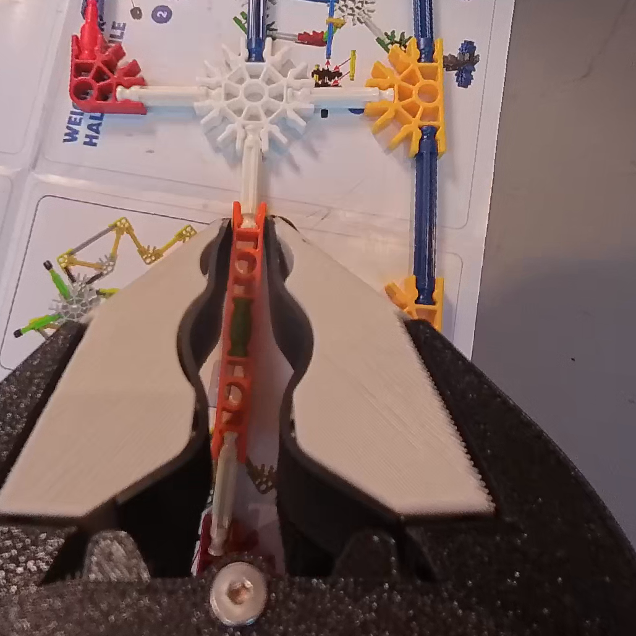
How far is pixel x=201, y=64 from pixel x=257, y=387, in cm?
Around 10.5 cm.
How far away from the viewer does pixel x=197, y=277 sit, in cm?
Around 10.5 cm.
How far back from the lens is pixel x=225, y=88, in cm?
Around 14.8 cm.
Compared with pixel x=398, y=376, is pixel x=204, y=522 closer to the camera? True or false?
False.
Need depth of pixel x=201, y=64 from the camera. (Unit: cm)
Around 15.3 cm.
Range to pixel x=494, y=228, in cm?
Around 16.0 cm.
